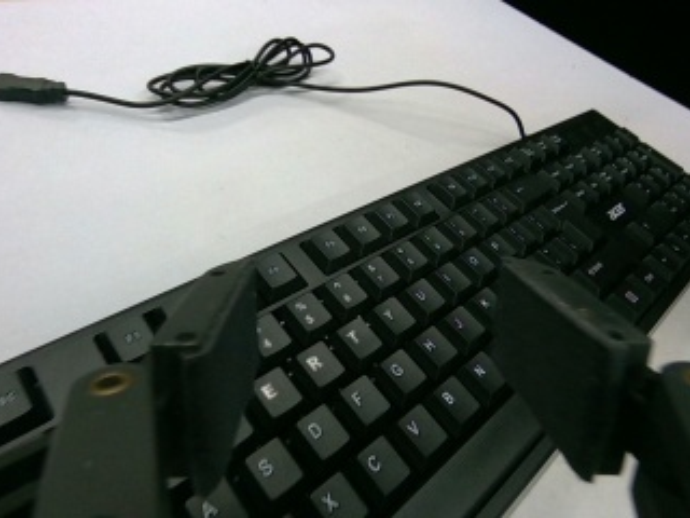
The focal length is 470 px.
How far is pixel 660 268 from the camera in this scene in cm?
25.2

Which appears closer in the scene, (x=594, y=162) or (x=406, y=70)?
(x=594, y=162)

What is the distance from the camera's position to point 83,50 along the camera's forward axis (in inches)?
11.48

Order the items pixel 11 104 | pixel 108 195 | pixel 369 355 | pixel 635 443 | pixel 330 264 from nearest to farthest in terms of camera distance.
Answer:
pixel 635 443, pixel 369 355, pixel 330 264, pixel 108 195, pixel 11 104

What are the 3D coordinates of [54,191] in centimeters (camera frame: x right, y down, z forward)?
(-13.3, -3.1, 21.1)

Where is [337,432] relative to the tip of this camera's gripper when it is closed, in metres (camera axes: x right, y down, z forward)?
(-0.011, 0.047, 0.034)

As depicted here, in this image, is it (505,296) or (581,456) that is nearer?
(581,456)

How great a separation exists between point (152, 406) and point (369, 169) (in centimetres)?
23.3

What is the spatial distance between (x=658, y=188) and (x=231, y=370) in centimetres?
32.9

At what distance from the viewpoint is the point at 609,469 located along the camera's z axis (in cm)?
7.5

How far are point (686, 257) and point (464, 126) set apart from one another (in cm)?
16.2

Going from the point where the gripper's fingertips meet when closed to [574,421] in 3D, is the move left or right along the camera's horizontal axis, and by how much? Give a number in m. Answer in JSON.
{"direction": "right", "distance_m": 0.030}

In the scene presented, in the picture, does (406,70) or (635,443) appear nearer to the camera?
(635,443)

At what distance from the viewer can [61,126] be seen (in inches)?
9.48

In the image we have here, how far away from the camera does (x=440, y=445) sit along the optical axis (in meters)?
0.154

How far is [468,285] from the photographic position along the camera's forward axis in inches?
8.02

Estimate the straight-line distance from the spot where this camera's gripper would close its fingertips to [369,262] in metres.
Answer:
0.084

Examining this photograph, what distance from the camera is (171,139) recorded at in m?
0.255

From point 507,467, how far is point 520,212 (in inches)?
5.54

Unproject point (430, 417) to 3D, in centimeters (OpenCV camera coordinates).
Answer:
(2.9, 5.4, 16.0)

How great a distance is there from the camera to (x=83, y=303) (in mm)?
179

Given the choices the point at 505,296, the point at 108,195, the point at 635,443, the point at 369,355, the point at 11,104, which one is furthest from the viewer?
the point at 11,104

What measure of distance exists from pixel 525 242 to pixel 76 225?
208 millimetres

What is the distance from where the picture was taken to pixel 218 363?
7.4cm

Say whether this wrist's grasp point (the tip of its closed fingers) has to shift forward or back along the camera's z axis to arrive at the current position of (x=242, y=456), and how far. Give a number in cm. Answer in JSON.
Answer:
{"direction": "forward", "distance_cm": 2.5}

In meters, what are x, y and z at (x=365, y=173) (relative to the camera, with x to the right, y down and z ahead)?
(0.012, -0.050, 0.275)

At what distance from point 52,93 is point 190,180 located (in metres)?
0.091
